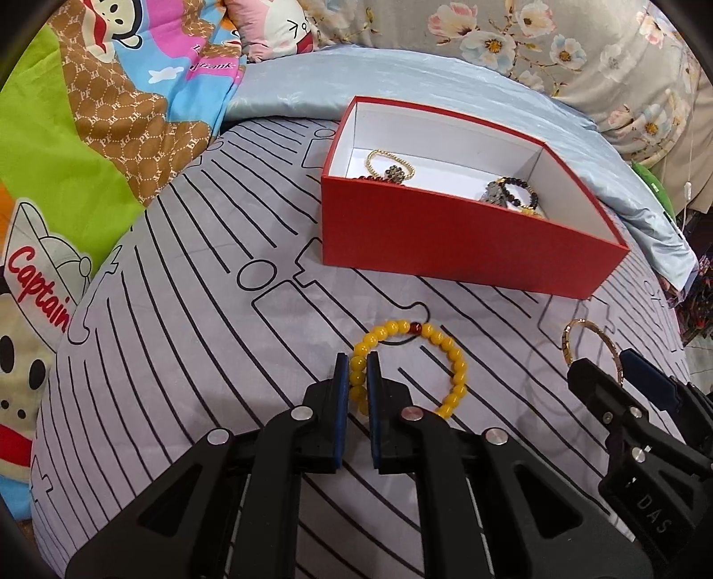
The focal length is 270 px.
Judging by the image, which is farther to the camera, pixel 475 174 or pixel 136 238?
pixel 475 174

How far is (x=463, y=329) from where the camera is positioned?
156mm

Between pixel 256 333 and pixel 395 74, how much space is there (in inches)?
23.90

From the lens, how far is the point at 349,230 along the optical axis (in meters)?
0.151

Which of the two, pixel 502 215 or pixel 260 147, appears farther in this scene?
pixel 260 147

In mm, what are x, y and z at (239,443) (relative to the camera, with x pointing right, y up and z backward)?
(-35, -47, -68)

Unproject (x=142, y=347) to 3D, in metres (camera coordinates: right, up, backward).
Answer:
(-0.132, -0.036, -0.129)

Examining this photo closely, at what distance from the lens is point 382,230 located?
0.148m

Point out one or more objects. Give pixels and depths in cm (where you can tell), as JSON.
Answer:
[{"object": "striped grey bedsheet", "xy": [201, 312], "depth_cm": 14.8}, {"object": "cartoon quilt", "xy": [40, 285]}]

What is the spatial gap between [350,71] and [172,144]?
38.7cm

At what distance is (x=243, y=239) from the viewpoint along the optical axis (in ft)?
0.607

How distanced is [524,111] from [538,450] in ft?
2.327

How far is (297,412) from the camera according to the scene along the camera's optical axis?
0.256 ft

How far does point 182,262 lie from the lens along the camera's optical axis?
168mm

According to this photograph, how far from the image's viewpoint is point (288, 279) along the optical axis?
16.8cm

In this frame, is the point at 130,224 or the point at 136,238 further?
the point at 130,224

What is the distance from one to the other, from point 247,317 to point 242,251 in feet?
0.176

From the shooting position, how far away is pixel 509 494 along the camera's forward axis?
4.3cm
